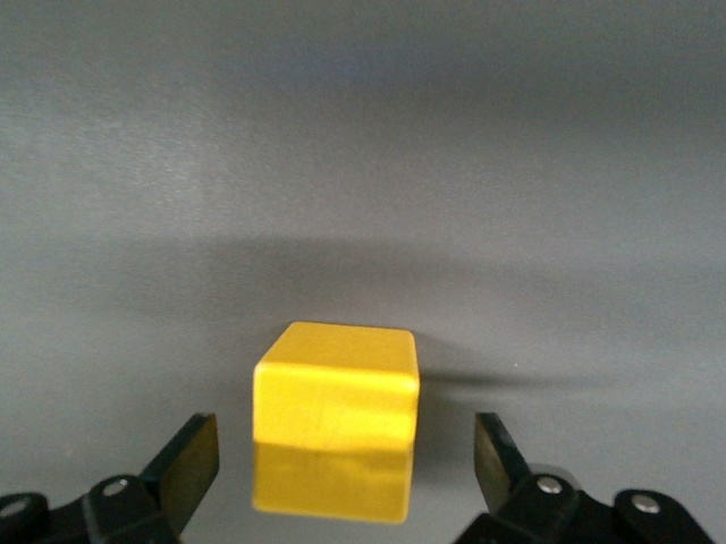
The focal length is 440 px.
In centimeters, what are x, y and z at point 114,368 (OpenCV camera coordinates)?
(-10.4, 3.9, 18.0)

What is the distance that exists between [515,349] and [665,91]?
4.18 inches

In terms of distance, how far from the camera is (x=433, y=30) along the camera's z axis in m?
0.154

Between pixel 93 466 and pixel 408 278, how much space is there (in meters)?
0.158

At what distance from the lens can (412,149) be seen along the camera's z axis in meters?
0.161

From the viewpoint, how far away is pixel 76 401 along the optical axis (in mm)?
184

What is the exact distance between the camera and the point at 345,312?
6.73 inches

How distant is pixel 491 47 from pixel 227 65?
0.313ft

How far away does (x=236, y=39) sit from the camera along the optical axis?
159 mm

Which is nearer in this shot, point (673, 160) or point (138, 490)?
point (138, 490)

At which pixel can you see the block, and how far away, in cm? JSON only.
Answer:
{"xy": [335, 402], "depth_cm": 12.6}

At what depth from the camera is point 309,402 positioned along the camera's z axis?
0.127 metres

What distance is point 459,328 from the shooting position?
0.169m

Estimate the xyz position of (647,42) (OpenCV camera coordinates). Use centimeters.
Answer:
(9.7, -8.0, 15.1)

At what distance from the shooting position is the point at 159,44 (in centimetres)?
16.0

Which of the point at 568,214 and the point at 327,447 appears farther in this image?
the point at 568,214

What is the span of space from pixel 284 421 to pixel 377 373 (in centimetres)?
3.1

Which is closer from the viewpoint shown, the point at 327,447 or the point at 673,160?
the point at 327,447
